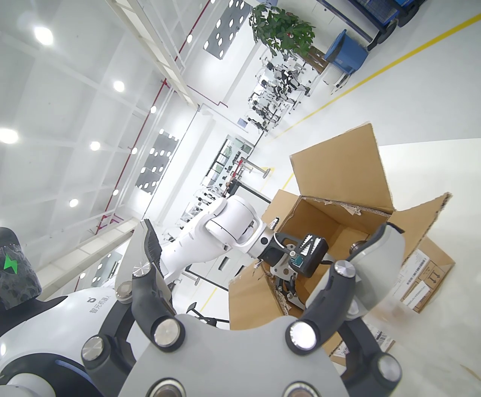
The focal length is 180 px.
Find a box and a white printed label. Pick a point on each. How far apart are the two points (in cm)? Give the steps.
Box: at (344, 200), depth ≈ 38.5 cm
White printed label: at (415, 297), depth ≈ 28.2 cm
Difference in the image plane ≈ 16.4 cm
Depth difference = 38.5 - 28.2 = 10.3 cm
Straight-line distance = √(difference in the image plane² + depth difference²) = √(16.4² + 10.3²) = 19.4 cm
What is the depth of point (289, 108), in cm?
458.5
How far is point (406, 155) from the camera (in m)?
0.467
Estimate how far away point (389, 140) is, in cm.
149.1
